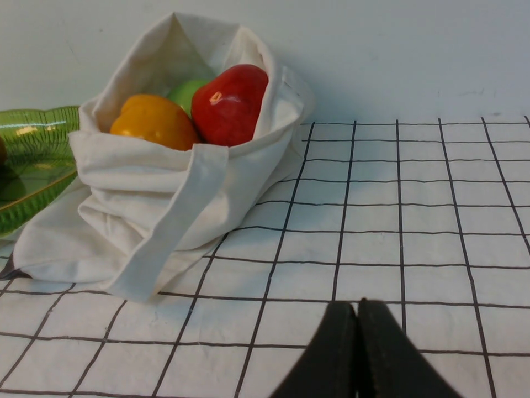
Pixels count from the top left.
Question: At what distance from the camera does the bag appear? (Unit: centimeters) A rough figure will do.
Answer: About 38 cm.

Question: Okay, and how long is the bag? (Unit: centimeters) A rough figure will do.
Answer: About 26 cm.

